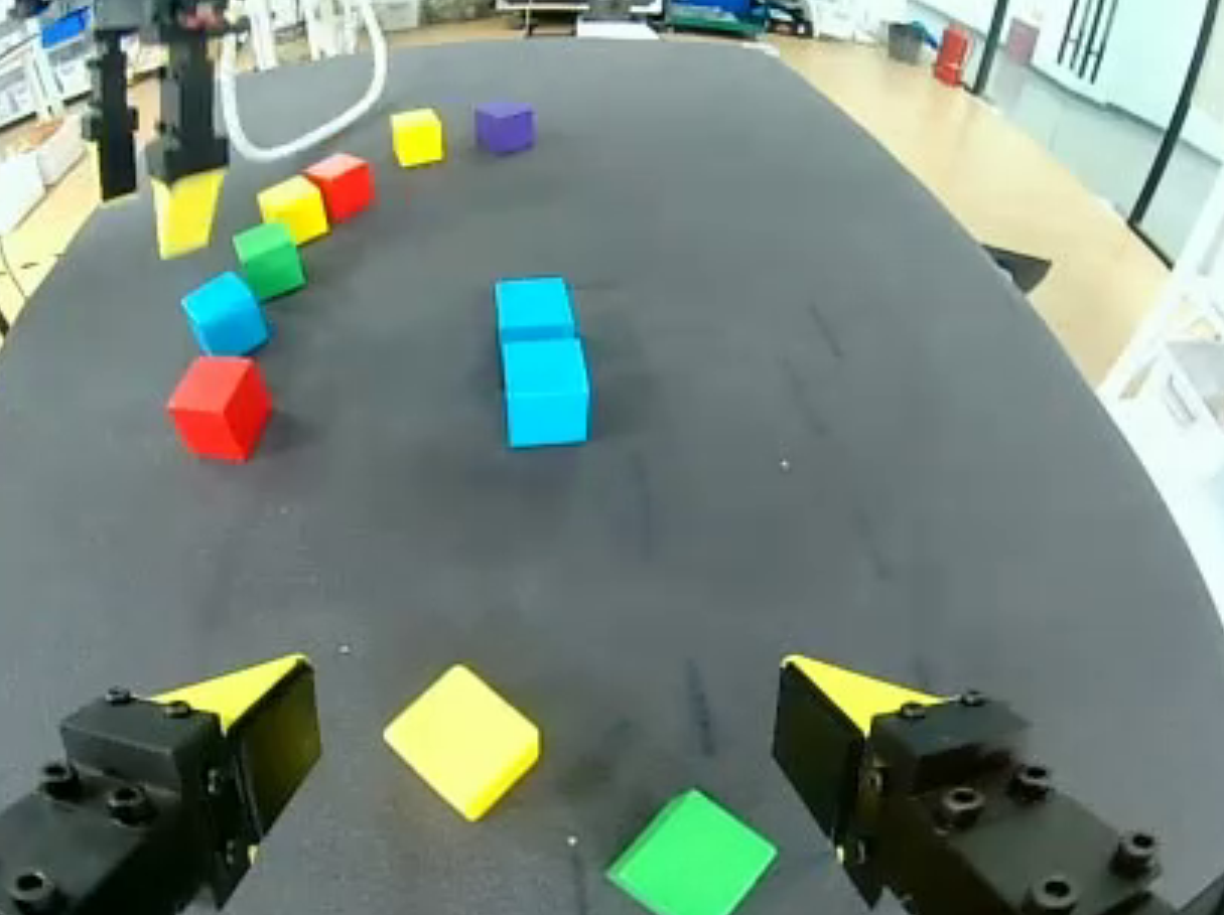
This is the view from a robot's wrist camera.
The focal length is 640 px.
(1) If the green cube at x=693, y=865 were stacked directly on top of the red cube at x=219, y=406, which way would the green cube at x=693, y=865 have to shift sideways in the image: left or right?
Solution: Left.
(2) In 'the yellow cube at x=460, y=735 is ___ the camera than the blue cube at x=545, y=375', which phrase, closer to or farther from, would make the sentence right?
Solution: Closer to.
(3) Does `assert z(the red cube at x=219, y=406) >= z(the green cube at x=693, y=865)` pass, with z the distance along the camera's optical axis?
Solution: Yes.
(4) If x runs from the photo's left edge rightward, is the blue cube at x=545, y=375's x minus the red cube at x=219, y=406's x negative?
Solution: No.
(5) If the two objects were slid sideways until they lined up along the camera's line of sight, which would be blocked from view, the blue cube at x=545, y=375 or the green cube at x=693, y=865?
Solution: The blue cube.
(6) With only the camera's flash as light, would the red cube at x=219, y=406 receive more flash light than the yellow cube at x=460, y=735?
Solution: No.
